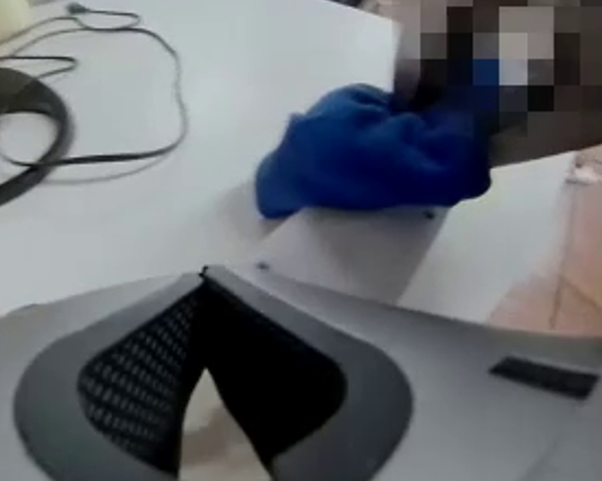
1. Where along the depth axis is the spot at pixel (478, 75), counting from the camera? (in centimeters)
12.3 centimetres from the camera.
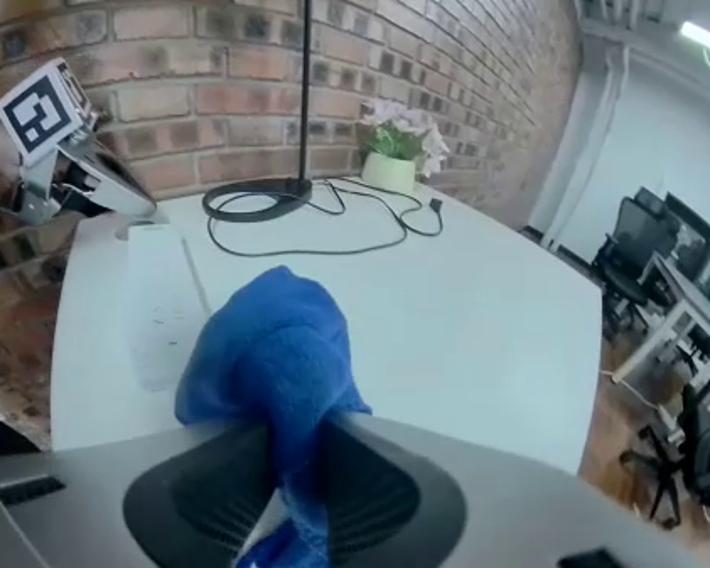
2. Where along the depth axis is the spot at pixel (415, 395), counting from the camera? (in centimeters)
19.3 centimetres from the camera.
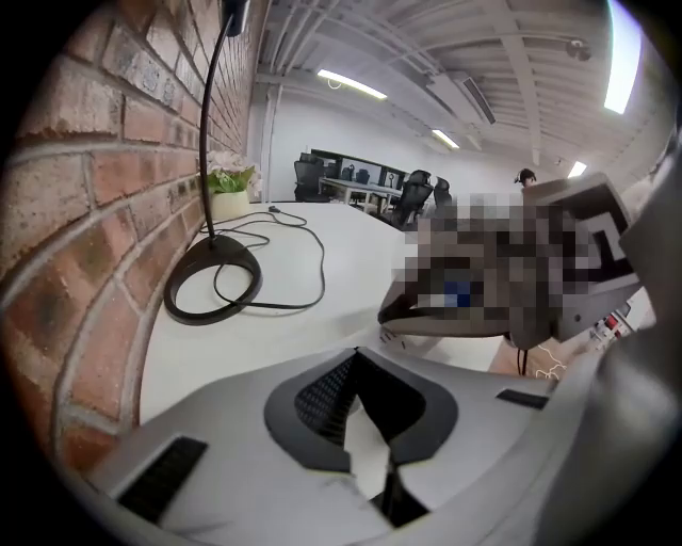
3. Where along the depth axis is the spot at pixel (289, 183), counting from the camera? (in centimeters)
319.7 centimetres from the camera.
